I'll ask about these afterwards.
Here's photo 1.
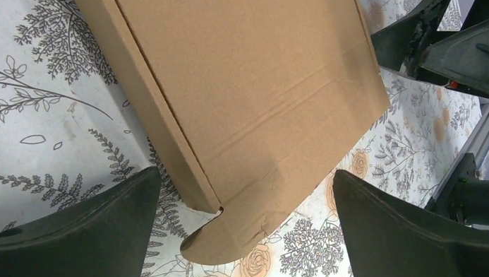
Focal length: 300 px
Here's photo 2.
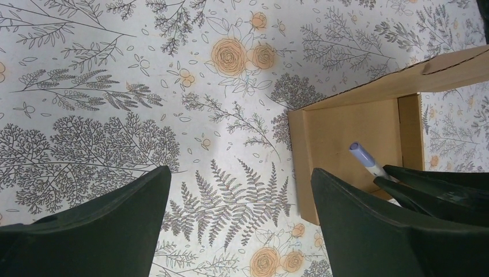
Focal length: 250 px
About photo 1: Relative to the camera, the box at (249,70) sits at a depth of 166 mm.
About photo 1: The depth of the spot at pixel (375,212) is 100 mm.
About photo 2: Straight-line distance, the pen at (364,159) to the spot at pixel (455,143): 313 mm.
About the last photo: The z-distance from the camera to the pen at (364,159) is 253 mm.
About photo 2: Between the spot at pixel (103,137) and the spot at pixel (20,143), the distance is 58 mm.
